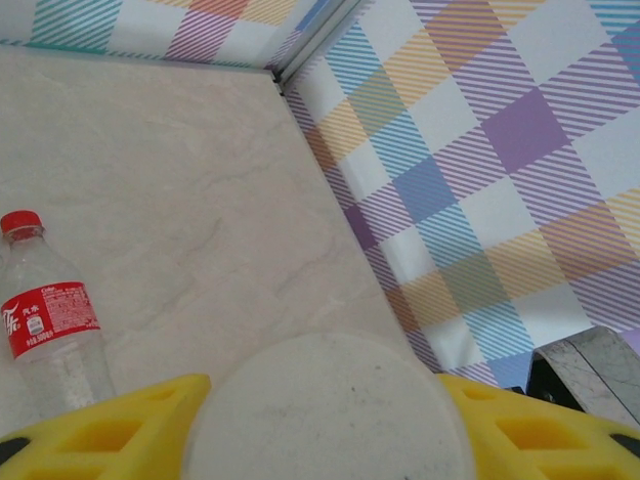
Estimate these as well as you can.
Q: Of point <41, 159> and point <347, 201>, which lies nearer to the camera?
(1) point <41, 159>
(2) point <347, 201>
A: (1)
Q: Of point <339, 104> and point <266, 301>, which lies nearer to the camera?
(1) point <339, 104>
(2) point <266, 301>
A: (2)
Q: Of point <105, 254> and point <224, 258>, which lies nearer to the camera?
(1) point <105, 254>
(2) point <224, 258>
A: (1)
Q: Estimate the camera's range to point <60, 169>.
(1) 42.3 cm
(2) 71.7 cm
(3) 121.6 cm
(4) 206.2 cm
A: (1)
